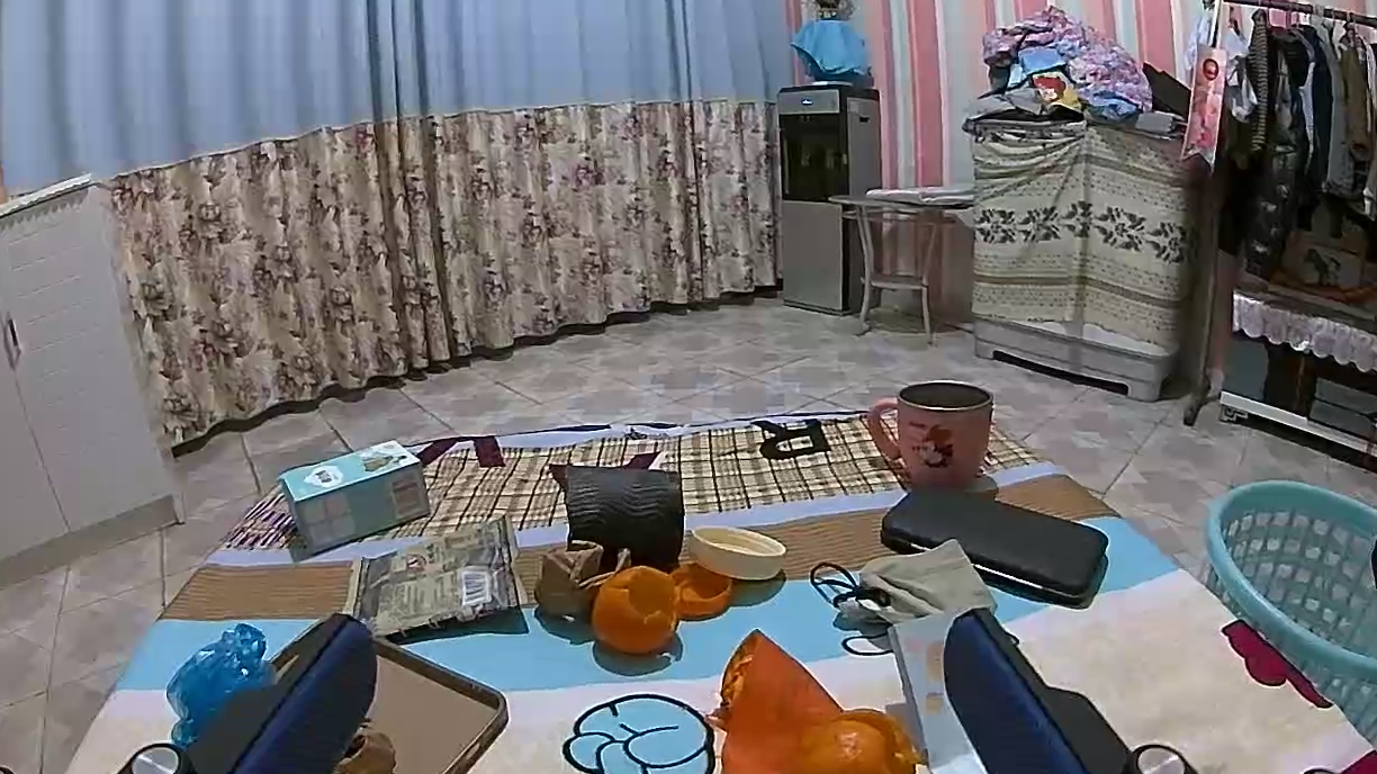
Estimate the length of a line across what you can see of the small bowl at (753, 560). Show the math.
Actual size: about 6.0 cm
Edge pixels: (689, 541), (783, 565)
Size in pixels = sqrt((783 - 689)^2 + (565 - 541)^2) = 97 px
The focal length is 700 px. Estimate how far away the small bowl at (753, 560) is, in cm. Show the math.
Depth = focal length * actual size / size in pixels = 700 * 6.0 / 97 = 43.3 cm
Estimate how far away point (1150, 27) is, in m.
1.736
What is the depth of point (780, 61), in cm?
304.5
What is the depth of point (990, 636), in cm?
9.4
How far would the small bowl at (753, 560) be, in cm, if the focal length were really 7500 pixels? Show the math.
Depth = focal length * actual size / size in pixels = 7500 * 6.0 / 97 = 463.9 cm
